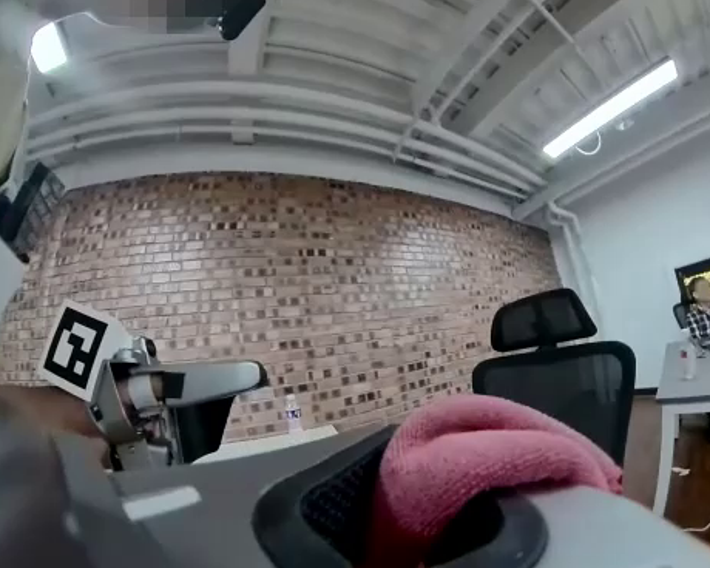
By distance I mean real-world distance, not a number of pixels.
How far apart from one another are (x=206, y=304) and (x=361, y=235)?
98.2 centimetres

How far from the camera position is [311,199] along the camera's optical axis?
1516 millimetres

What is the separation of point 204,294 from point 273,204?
649 mm

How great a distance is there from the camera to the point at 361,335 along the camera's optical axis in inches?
52.05

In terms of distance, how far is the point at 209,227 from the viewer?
50.53 inches

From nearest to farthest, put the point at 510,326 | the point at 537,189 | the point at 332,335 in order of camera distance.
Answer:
the point at 510,326, the point at 332,335, the point at 537,189

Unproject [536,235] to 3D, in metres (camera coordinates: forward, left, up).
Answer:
(2.287, -2.156, 0.669)

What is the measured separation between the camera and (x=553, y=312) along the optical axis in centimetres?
52.6

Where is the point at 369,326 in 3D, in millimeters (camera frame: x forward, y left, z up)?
(1352, -82, -247)

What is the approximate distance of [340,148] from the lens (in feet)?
5.668

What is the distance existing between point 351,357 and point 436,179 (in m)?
1.676

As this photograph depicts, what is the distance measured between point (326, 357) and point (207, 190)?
1224 mm

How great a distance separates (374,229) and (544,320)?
1.212m

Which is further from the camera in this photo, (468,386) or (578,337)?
(468,386)

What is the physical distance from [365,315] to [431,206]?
3.616ft

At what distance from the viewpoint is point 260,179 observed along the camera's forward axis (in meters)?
1.467

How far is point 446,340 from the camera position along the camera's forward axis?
1469 millimetres

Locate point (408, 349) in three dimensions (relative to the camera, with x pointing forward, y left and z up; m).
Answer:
(1.373, -0.322, -0.406)

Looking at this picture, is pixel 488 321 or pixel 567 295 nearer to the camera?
pixel 567 295

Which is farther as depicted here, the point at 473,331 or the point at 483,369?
the point at 473,331

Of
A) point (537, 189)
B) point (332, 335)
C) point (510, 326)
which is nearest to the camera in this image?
point (510, 326)

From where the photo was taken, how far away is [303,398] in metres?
1.136

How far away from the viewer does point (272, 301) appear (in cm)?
125.2
